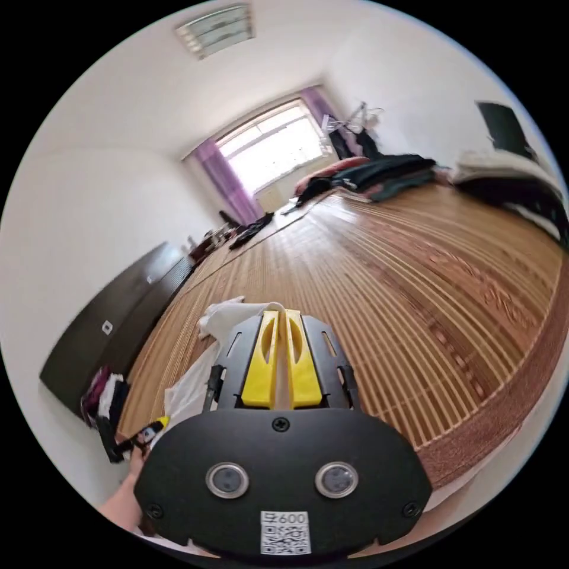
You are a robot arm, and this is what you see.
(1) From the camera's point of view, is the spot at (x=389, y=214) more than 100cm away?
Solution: no
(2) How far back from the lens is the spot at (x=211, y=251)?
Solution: 232.3cm
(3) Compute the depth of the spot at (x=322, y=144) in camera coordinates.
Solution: 319.0cm
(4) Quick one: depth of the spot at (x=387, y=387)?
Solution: 17.4cm
